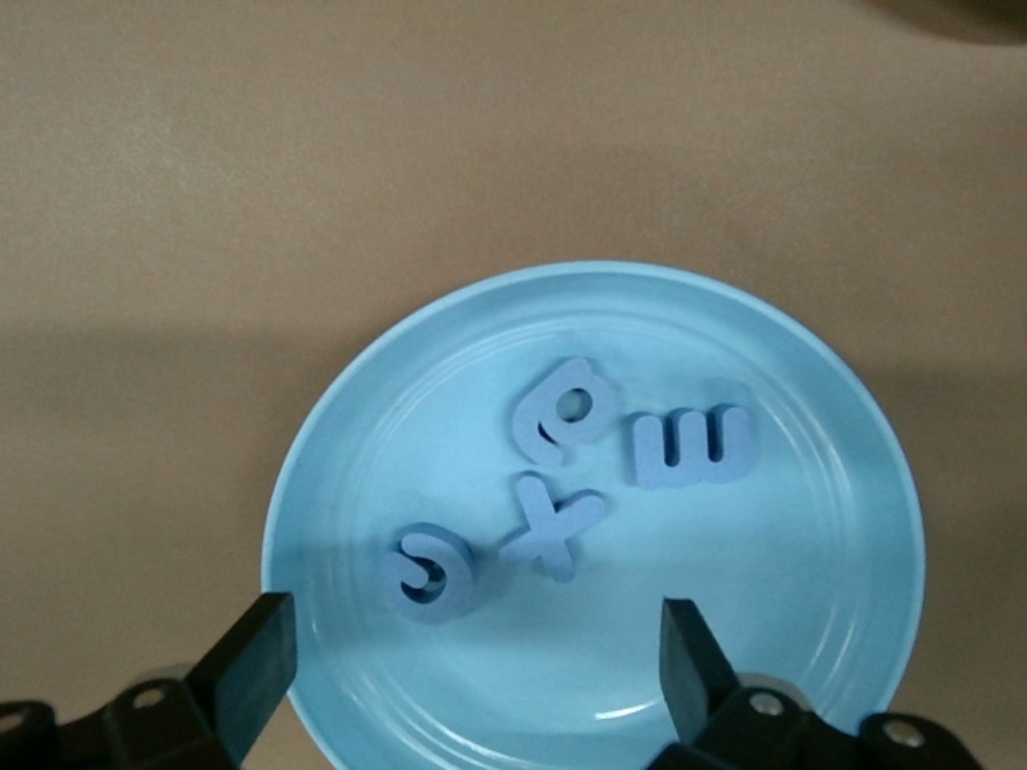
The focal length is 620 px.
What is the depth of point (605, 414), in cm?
19.0
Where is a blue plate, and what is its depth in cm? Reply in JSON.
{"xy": [796, 554], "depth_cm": 20.3}
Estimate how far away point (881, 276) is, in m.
0.195
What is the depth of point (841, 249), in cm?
19.3
